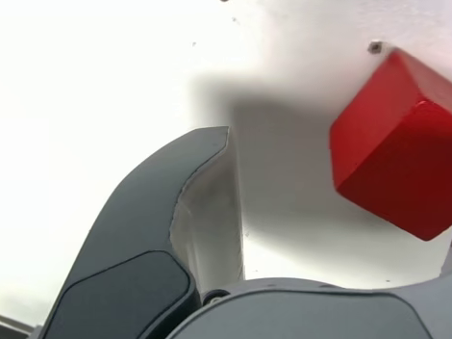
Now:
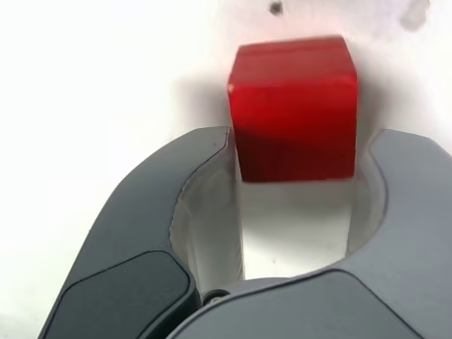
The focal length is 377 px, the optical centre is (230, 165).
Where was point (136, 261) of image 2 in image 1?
on the gripper
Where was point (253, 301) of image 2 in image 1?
on the gripper
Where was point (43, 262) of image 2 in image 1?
hidden
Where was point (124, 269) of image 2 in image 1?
on the gripper
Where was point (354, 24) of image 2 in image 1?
out of view
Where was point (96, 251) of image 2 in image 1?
on the gripper
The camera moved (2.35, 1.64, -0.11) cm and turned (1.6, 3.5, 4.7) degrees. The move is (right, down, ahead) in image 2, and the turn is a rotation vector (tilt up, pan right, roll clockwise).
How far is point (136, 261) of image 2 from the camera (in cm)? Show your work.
Match in image 1: it moves with the camera, so can't triangulate
Depth ≈ 7.6 cm
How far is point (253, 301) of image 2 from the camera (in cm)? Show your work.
Match in image 1: it moves with the camera, so can't triangulate
Depth ≈ 6.2 cm
